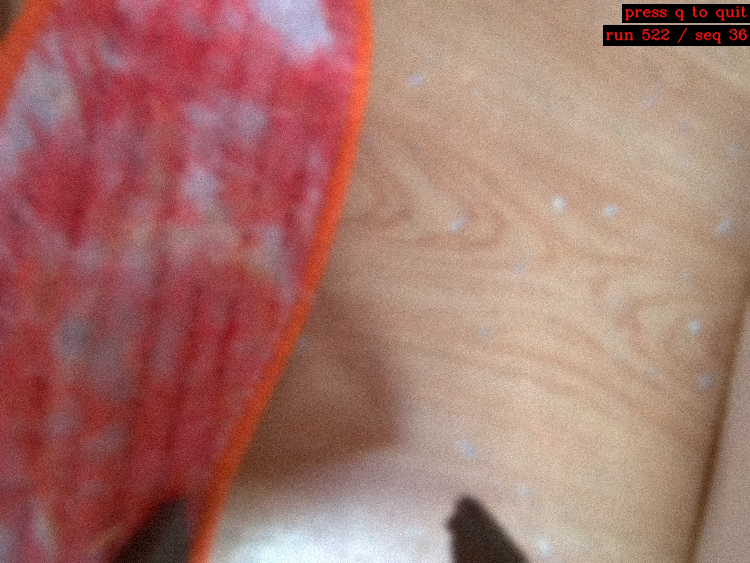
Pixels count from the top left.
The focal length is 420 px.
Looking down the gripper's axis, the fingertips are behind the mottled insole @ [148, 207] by 2.6 centimeters.
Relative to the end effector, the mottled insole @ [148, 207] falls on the left.
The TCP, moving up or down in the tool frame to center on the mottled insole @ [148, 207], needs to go 5.9 centimeters up.
